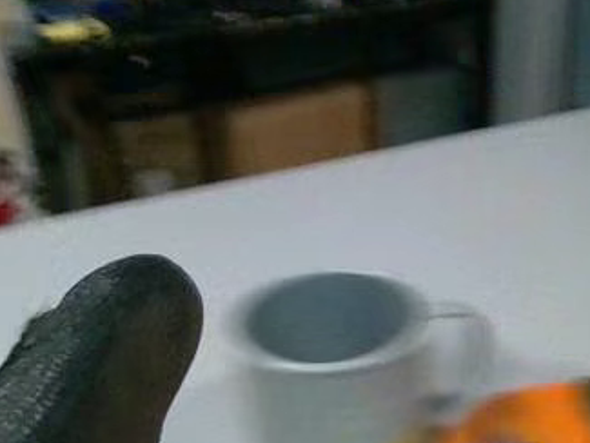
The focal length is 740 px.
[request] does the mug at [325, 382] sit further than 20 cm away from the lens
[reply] Yes
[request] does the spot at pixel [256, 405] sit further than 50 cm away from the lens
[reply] No
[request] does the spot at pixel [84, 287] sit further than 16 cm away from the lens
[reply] No
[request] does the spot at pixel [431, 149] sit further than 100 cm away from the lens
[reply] No
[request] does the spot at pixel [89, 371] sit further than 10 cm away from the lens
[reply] No
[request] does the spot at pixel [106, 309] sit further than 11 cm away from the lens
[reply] No
